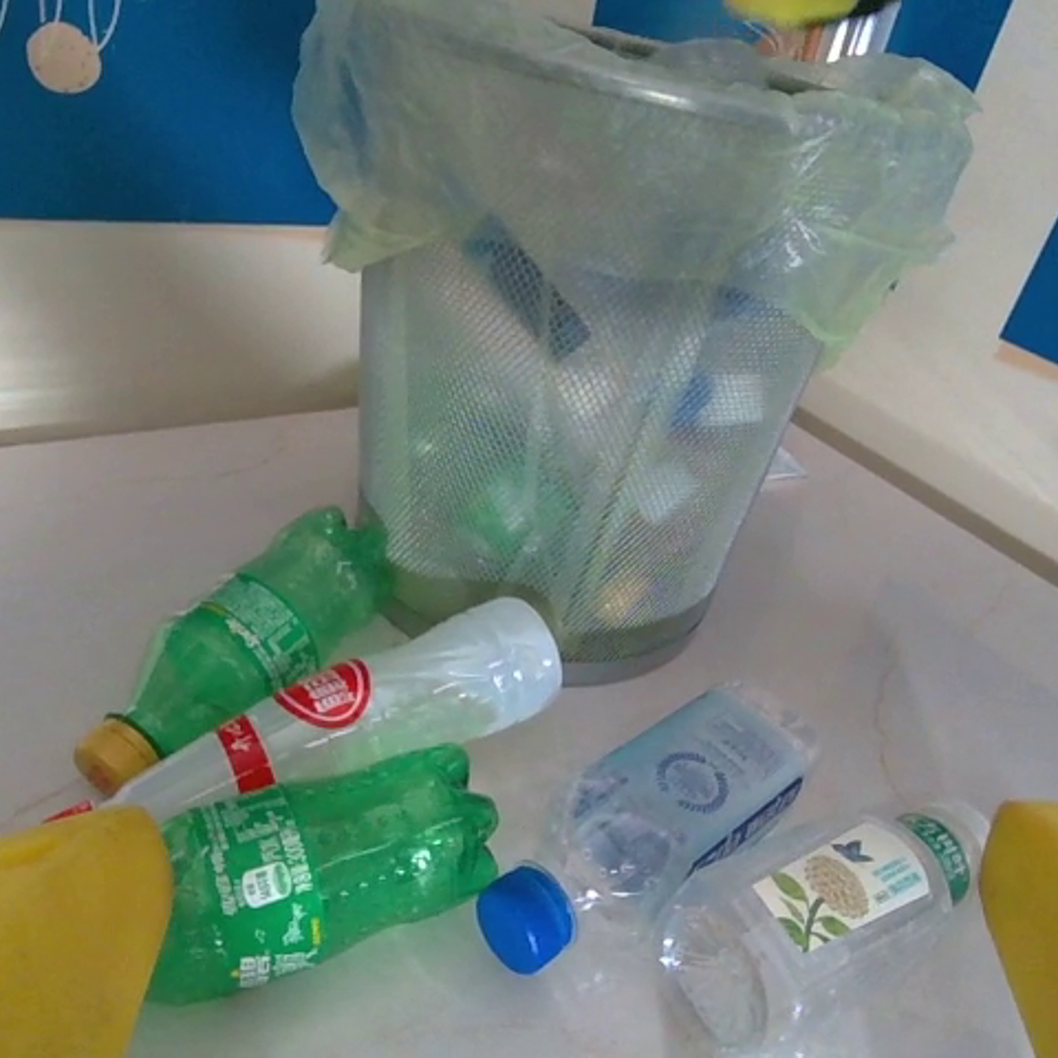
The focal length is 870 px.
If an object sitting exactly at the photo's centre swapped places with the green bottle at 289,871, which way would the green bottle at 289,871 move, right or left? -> right
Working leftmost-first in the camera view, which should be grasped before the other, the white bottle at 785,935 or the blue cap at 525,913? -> the blue cap
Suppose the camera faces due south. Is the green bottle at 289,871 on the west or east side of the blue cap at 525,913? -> east
